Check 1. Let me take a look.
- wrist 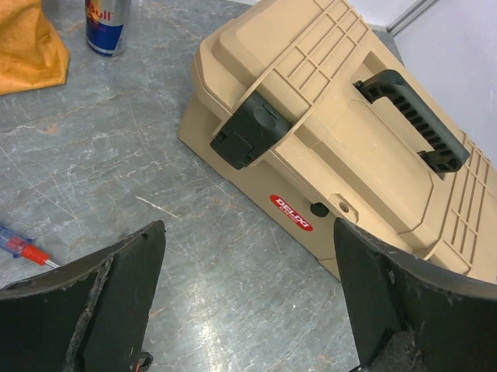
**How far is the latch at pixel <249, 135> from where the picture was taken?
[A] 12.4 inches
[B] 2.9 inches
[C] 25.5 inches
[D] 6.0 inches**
[A]

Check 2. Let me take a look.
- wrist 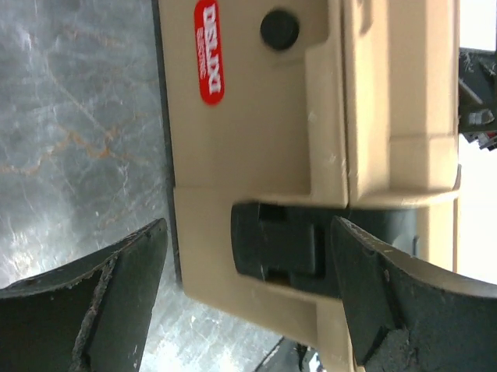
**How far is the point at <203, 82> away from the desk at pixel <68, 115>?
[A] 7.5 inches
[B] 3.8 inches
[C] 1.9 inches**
[B]

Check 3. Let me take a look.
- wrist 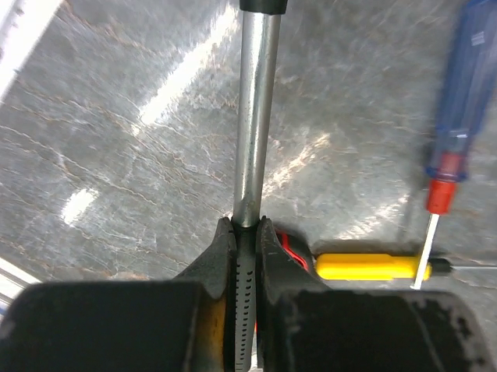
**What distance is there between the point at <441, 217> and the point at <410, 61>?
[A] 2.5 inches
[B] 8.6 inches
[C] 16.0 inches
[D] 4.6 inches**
[D]

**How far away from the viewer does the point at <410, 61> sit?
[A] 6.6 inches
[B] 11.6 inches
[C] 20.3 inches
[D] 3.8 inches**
[A]

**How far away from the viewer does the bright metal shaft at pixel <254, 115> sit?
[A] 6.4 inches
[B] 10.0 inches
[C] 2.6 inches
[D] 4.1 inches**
[D]

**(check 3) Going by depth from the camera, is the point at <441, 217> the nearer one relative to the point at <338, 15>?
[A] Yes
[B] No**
[B]

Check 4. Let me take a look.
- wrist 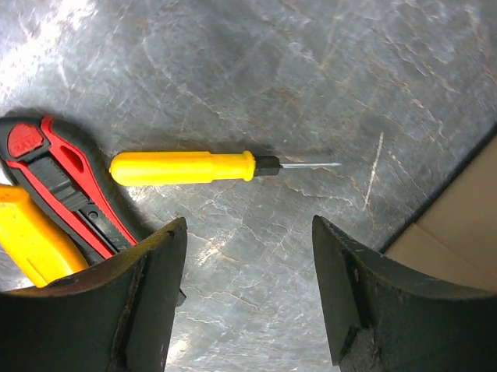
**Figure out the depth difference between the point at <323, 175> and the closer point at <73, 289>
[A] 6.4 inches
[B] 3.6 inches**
[A]

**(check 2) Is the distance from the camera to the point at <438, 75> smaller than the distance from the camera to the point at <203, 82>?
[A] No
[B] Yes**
[B]

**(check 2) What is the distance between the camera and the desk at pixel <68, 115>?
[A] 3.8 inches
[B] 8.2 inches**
[B]

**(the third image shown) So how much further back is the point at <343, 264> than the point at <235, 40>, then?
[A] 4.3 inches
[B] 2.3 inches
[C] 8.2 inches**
[B]

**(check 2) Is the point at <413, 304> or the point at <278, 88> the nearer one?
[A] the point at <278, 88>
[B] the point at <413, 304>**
[B]

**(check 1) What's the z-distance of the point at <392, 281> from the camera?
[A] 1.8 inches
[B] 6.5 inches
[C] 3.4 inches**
[C]

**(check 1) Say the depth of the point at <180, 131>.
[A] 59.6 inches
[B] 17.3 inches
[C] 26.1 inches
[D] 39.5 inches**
[B]

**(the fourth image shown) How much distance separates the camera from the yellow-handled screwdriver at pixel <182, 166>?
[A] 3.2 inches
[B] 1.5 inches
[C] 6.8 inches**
[C]

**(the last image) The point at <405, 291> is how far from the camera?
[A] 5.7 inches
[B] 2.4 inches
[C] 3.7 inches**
[B]

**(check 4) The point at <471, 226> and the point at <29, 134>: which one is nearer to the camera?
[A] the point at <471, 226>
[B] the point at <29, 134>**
[B]

